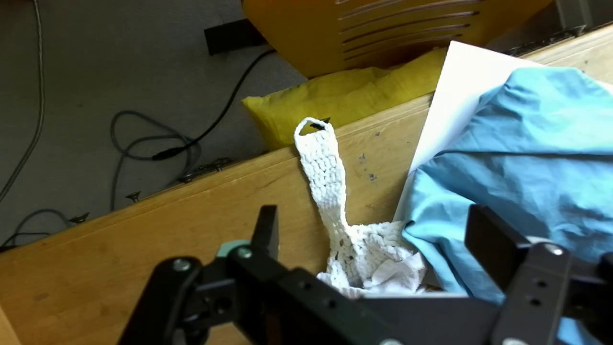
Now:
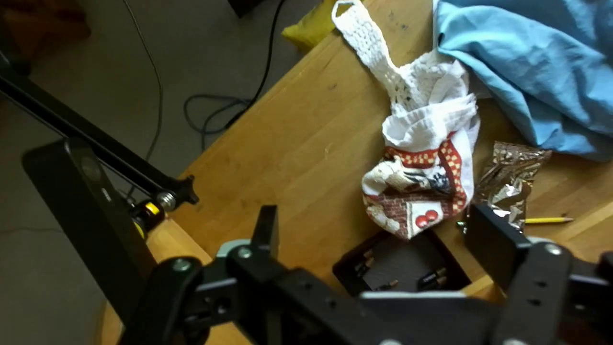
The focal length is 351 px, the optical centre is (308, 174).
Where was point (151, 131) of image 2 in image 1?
[63, 130]
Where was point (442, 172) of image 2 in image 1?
out of view
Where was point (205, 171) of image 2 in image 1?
[67, 253]
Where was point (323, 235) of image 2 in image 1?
out of view
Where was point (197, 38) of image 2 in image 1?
[157, 54]
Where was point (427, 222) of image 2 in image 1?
out of view
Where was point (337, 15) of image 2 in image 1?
[301, 133]
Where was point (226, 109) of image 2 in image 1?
[161, 139]
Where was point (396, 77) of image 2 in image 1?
[344, 232]
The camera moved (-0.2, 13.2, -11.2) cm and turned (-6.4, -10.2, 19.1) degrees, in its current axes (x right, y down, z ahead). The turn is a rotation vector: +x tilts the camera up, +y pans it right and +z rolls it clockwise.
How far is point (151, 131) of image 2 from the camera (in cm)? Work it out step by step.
Same point in image 1: (63, 130)
Lens distortion: small
With the camera's turn undone = (63, 130) rotated by (6.4, 10.2, -19.1) degrees = (137, 163)
Disparity in y = 163 − 131 = 32 px
Pixels from centre = 163 − 174 = -11 px
Depth = (focal length × move down − pixels from centre × move ahead) / disparity = (351 × 13.2 − (-11) × (-11.2)) / 32 = (4633.2 − 123.2) / 32 = 4510 / 32 = 140.9 cm
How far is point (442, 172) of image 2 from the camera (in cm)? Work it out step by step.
Same point in image 1: out of view, so can't triangulate
Depth by eye ≈ 50.5 cm
